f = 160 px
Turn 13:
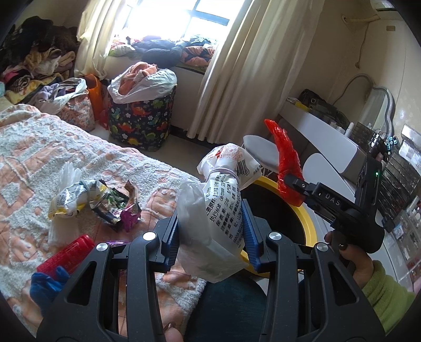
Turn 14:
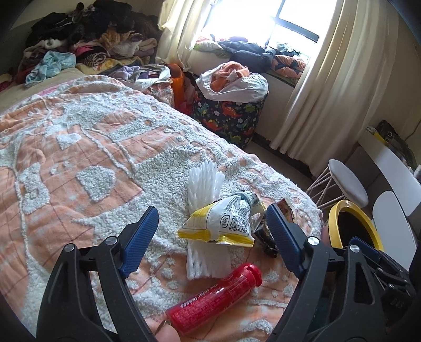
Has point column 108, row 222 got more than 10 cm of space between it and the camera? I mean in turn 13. Yes
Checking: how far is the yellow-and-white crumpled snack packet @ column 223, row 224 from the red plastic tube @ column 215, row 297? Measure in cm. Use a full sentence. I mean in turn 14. The yellow-and-white crumpled snack packet @ column 223, row 224 and the red plastic tube @ column 215, row 297 are 6.6 cm apart.
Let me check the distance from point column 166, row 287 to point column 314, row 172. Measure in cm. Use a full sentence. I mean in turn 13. The estimated distance from point column 314, row 172 to point column 166, row 287 is 78.1 cm.
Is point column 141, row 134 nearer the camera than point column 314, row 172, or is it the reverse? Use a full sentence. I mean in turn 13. For point column 141, row 134 versus point column 314, row 172, closer to the camera is point column 314, row 172.
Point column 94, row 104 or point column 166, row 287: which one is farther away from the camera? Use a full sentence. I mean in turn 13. Of the pair point column 94, row 104 and point column 166, row 287, the one farther out is point column 94, row 104.
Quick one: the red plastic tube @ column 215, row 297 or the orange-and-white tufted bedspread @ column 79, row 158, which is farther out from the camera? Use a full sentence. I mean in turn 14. Checking the orange-and-white tufted bedspread @ column 79, row 158 against the red plastic tube @ column 215, row 297, the farther from the camera turns out to be the orange-and-white tufted bedspread.
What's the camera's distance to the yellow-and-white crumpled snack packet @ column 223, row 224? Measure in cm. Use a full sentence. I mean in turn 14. Measured from the camera, the yellow-and-white crumpled snack packet @ column 223, row 224 is 13.2 cm away.
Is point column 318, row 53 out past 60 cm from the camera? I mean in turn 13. Yes
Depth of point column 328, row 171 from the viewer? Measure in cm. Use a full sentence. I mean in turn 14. The estimated depth of point column 328, row 171 from the camera is 77.8 cm.
